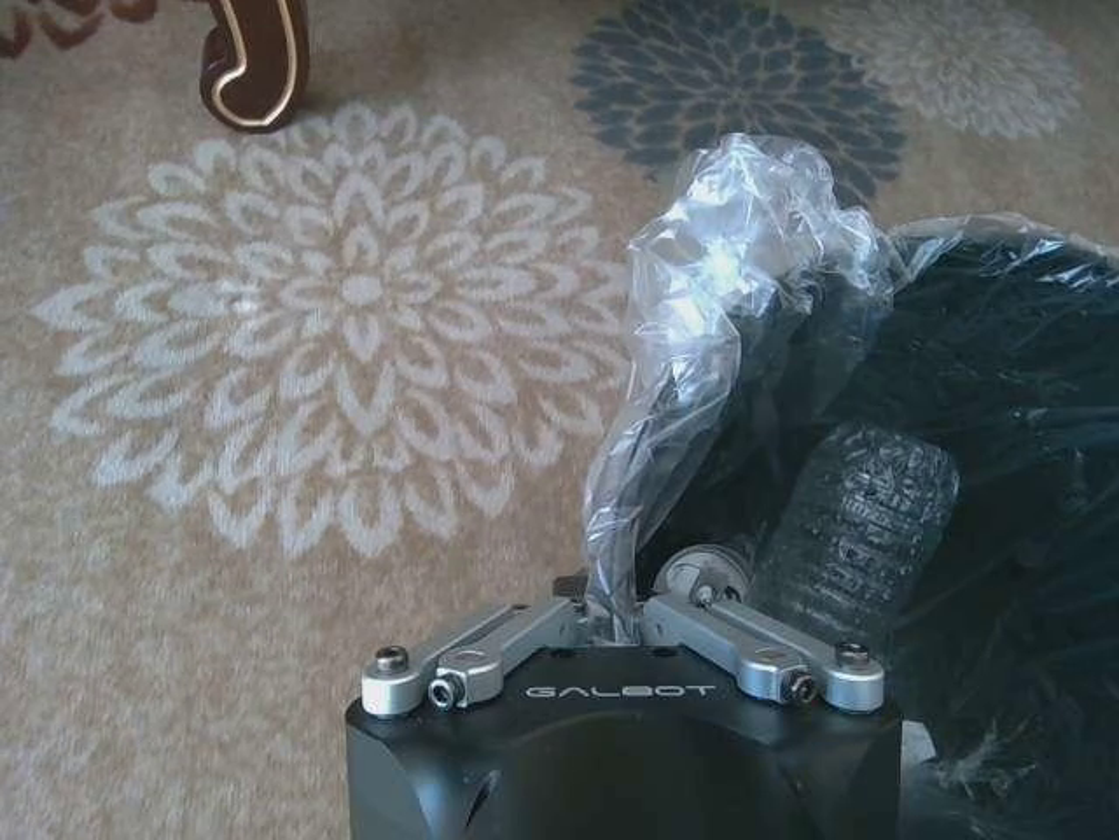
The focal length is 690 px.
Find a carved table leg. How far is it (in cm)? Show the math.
Location: (254, 56)
Edges: (203, 65), (306, 65)
Span in the image = 306 - 203 = 103 px
Physical span ≈ 8.6 cm
Distance from the camera = focal length * physical span / span in the image = 690 * 8.6 / 103 = 57.6 cm
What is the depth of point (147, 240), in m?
0.547
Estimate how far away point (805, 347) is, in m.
0.197
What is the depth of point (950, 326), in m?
0.205
